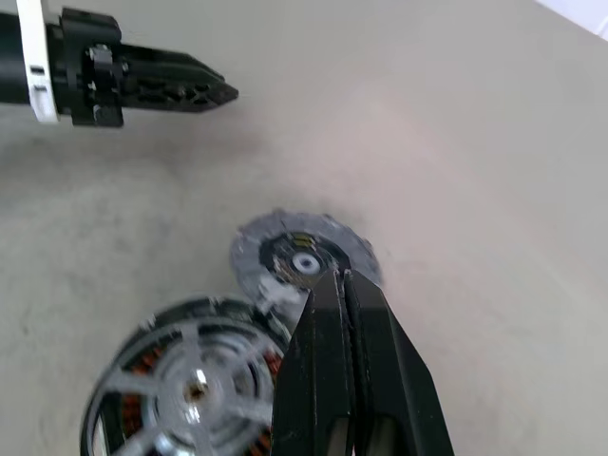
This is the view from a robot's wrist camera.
From the lens, the point at x=351, y=148 is about 0.310 meters away.
The photo places the lid at x=301, y=256 at a depth of 0.225 meters.
The distance from the camera to the housing at x=133, y=366 comes out to 0.154 meters.
